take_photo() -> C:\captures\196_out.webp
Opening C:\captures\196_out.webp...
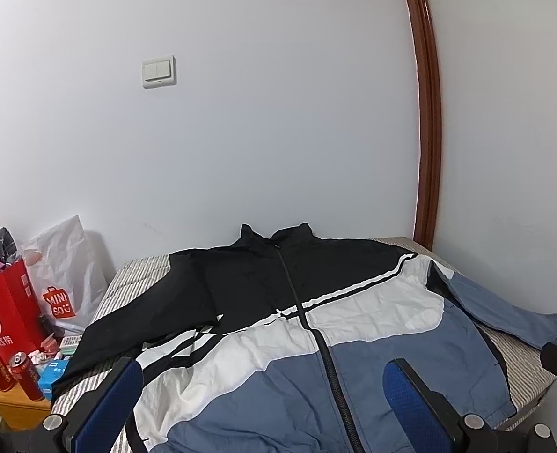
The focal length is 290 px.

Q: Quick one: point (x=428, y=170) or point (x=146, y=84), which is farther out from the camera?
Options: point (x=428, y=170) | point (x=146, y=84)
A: point (x=428, y=170)
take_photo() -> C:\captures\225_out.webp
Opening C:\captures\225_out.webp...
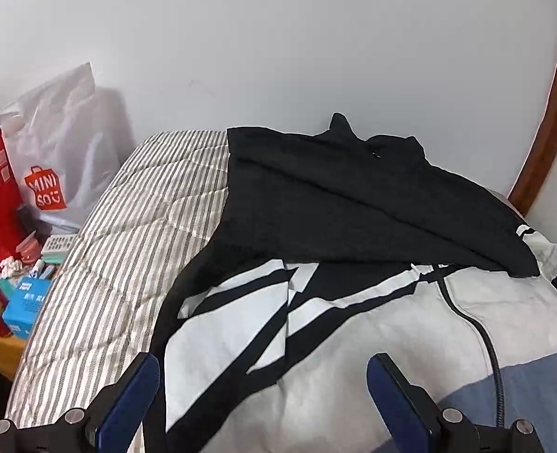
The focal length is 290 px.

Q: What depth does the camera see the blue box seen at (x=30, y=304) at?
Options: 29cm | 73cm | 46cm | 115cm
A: 29cm
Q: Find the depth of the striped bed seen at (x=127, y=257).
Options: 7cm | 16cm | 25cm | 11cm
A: 25cm
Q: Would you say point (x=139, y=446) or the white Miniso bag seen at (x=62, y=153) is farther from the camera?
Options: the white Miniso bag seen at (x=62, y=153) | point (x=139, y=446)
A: the white Miniso bag seen at (x=62, y=153)
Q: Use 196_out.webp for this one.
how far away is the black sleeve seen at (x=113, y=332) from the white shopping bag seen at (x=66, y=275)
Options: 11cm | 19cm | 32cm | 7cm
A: 32cm
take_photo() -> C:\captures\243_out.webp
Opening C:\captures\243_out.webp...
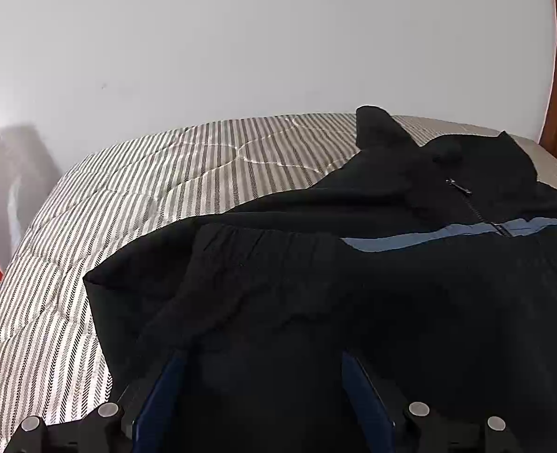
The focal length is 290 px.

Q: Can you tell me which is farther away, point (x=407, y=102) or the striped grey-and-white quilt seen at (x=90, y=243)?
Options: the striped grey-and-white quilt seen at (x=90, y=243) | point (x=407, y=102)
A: point (x=407, y=102)
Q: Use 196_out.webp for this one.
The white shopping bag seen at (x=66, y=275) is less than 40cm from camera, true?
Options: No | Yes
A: No
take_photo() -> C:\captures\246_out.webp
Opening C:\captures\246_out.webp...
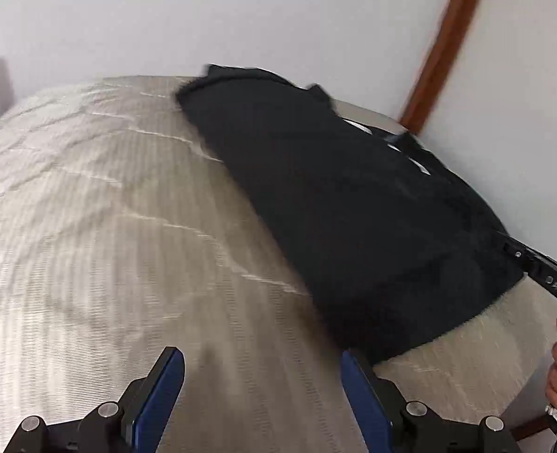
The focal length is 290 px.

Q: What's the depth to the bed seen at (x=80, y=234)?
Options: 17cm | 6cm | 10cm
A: 17cm
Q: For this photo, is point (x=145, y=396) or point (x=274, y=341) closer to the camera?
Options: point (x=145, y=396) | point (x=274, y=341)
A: point (x=145, y=396)
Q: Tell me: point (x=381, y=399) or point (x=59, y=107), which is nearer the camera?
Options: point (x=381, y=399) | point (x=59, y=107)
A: point (x=381, y=399)
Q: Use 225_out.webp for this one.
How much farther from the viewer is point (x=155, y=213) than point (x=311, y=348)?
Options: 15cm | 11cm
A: 11cm
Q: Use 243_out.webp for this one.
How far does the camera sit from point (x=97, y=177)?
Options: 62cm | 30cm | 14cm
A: 30cm
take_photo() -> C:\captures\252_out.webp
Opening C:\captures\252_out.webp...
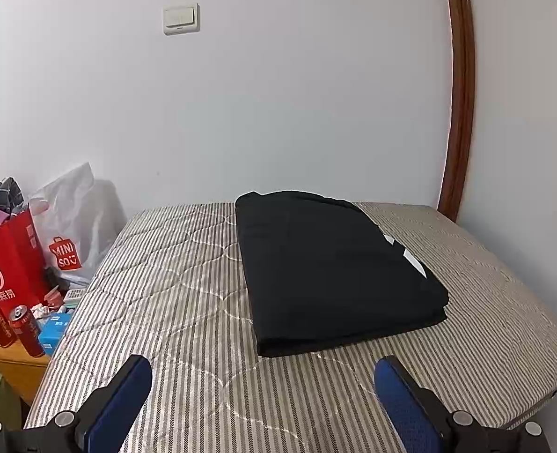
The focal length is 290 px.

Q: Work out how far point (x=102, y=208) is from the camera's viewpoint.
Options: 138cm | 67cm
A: 67cm
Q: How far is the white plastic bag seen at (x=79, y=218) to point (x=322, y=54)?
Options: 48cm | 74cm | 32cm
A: 74cm
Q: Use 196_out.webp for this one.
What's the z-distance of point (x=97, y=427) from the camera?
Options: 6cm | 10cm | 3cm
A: 6cm
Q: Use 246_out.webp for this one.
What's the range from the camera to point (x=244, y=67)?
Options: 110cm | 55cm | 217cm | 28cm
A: 55cm
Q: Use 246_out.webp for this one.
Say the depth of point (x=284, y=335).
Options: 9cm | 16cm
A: 16cm
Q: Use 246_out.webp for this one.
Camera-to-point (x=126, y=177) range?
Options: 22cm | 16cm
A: 22cm
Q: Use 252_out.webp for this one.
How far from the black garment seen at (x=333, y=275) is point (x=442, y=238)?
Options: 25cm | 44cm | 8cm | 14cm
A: 44cm
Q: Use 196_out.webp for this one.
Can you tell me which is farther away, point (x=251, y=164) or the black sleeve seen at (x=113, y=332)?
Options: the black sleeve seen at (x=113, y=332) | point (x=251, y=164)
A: point (x=251, y=164)
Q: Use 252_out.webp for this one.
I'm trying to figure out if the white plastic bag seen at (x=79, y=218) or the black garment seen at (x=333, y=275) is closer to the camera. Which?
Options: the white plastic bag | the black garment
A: the black garment
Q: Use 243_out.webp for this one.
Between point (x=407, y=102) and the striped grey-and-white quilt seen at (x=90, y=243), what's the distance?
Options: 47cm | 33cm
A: 47cm
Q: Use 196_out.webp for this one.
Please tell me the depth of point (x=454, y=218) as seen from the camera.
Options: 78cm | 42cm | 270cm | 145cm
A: 78cm
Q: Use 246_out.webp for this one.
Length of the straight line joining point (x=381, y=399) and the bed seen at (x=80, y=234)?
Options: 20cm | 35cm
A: 20cm
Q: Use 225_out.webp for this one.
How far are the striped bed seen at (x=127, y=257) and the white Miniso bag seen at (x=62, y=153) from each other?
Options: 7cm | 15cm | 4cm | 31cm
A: 31cm
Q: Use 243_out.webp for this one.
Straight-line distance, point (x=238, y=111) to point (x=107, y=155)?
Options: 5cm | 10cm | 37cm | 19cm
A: 19cm
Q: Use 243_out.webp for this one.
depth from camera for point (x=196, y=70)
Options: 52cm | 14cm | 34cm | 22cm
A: 34cm
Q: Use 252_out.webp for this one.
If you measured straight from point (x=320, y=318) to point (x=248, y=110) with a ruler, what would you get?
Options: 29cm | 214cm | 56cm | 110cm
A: 56cm
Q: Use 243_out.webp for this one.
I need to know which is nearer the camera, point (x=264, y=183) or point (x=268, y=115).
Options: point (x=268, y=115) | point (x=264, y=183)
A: point (x=264, y=183)
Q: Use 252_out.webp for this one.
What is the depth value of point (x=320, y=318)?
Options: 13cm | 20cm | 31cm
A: 31cm
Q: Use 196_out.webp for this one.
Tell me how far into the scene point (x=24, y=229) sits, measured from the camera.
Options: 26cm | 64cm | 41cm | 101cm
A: 64cm
